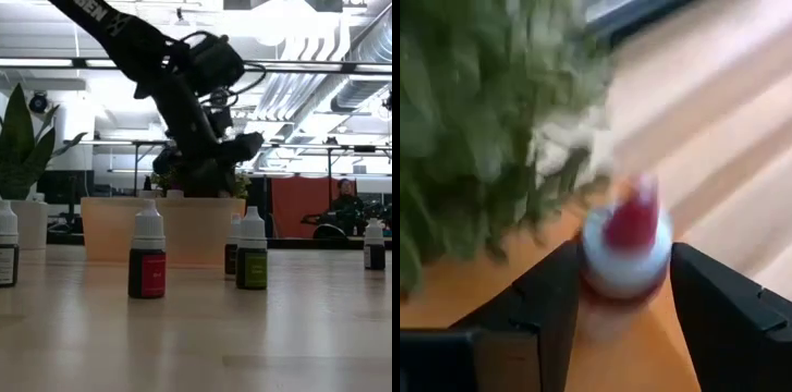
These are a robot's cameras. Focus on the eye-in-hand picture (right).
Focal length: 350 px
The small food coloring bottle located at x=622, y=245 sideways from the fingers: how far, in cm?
Left 0.4cm.
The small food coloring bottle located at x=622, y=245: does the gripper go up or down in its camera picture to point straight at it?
Up.
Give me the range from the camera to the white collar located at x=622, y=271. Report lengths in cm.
~9.9cm.
